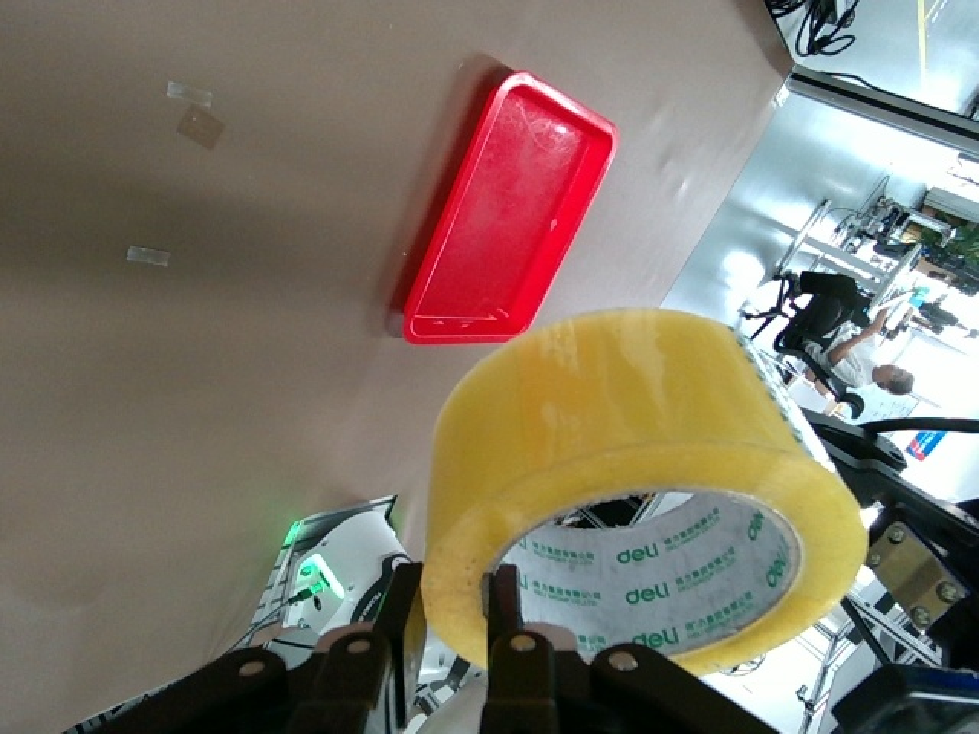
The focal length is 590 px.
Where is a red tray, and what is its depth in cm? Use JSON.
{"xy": [539, 156], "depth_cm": 76.8}
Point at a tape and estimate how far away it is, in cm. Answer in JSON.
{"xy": [617, 404], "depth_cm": 11.9}
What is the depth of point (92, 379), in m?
0.510
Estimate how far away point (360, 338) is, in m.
0.726
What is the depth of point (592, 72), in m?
0.756
